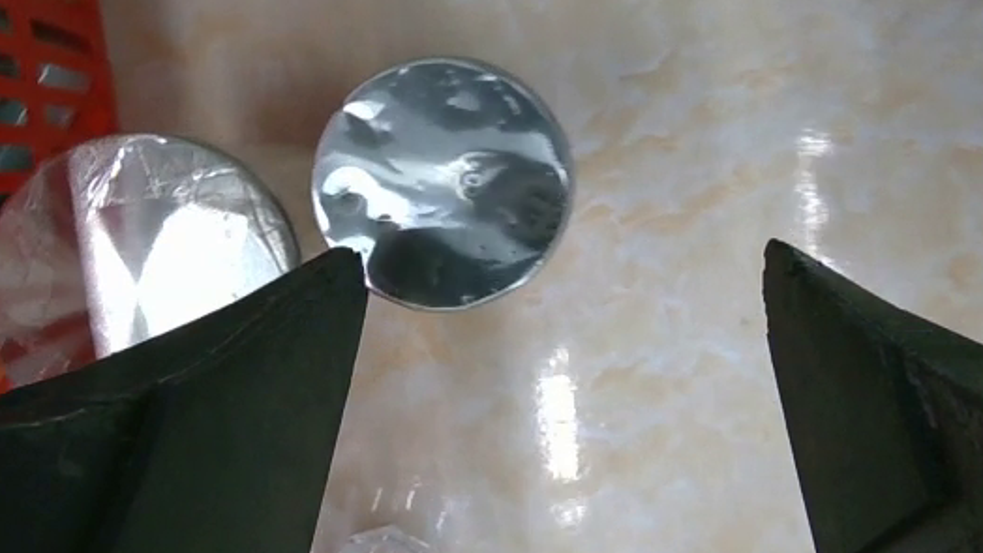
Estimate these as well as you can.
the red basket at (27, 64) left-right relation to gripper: left
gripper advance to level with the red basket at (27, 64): 4 in
